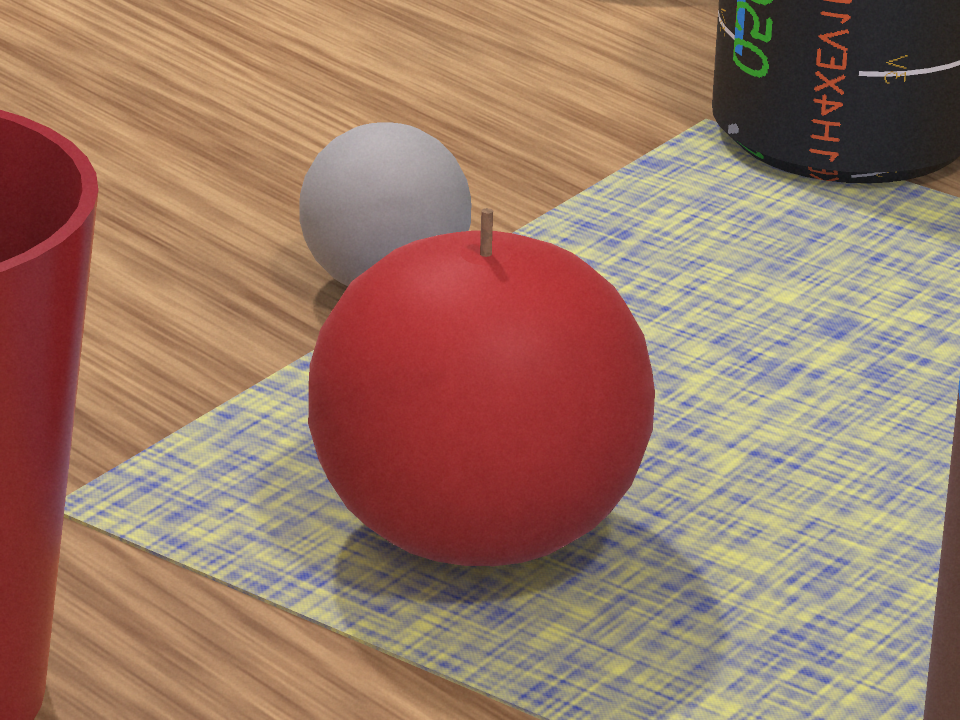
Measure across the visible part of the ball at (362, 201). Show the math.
Physical span ≈ 4.1 cm
Edges: (302, 229), (455, 158)
Apparent span = √((455 − 302)² + (229 − 158)²) = 169 px
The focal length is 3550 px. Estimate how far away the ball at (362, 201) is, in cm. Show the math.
Depth = focal length × physical span / apparent span = 3550 × 4.1 / 169 = 86.1 cm
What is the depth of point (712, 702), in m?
0.73
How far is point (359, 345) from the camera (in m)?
0.74
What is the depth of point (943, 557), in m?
0.63
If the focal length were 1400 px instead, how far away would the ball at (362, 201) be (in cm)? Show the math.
Depth = focal length × physical span / apparent span = 1400 × 4.1 / 169 = 34.0 cm
